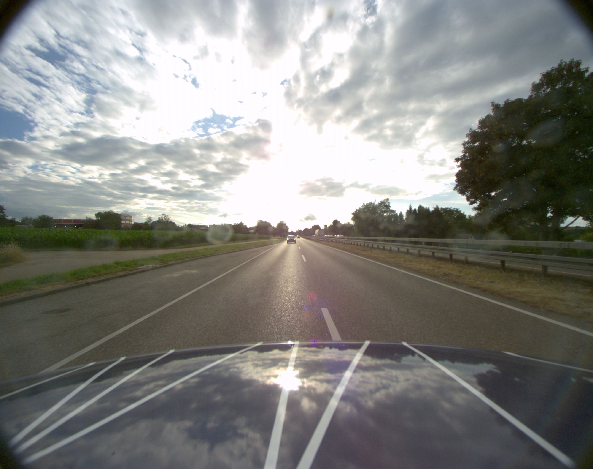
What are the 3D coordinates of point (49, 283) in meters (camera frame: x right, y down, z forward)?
(-7.73, 1.46, 6.49)

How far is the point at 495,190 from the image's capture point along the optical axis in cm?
1805

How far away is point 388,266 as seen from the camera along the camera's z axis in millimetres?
9909

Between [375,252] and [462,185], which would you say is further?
[462,185]

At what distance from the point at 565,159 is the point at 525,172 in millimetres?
1895

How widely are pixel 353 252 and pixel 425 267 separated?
293 inches

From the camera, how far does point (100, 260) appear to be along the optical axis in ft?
39.5

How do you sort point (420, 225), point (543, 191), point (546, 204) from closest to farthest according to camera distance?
point (543, 191)
point (546, 204)
point (420, 225)

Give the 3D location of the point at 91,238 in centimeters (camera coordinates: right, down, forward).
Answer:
(-1798, 11, 1816)

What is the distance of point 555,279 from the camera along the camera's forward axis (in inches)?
261

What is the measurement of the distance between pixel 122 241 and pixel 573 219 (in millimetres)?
37332

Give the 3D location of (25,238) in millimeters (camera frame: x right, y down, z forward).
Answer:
(-21673, 121, 16552)

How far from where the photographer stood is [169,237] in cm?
2211

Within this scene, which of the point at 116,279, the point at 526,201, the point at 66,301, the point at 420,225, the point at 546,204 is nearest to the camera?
the point at 66,301

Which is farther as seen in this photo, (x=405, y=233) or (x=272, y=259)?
(x=405, y=233)

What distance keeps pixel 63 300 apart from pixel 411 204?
57.0 metres

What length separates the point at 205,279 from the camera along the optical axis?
327 inches

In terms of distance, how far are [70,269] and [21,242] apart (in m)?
13.7

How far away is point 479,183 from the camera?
18.2 metres

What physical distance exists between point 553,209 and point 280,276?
2296 cm

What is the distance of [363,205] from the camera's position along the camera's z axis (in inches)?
2362

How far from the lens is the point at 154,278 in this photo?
8.58 metres

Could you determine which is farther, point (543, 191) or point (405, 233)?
point (405, 233)
